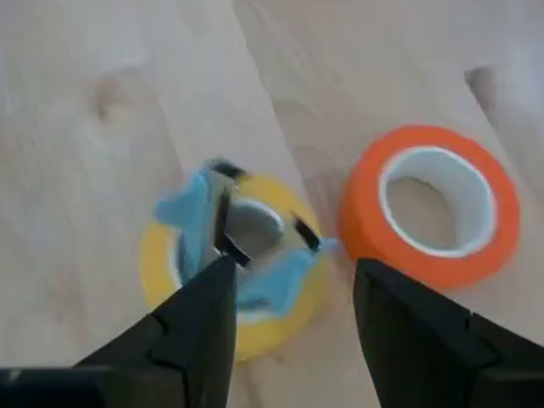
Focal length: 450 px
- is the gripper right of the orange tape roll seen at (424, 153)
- No
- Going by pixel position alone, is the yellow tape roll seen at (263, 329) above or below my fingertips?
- In the photo, the yellow tape roll seen at (263, 329) is below the fingertips.
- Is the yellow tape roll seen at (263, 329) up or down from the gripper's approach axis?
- Move the gripper down.
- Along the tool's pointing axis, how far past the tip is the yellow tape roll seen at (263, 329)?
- 0.8 inches more.
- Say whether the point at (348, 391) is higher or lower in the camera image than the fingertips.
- The point at (348, 391) is lower in the camera image.
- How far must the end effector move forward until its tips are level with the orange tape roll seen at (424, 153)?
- 2.7 inches forward.
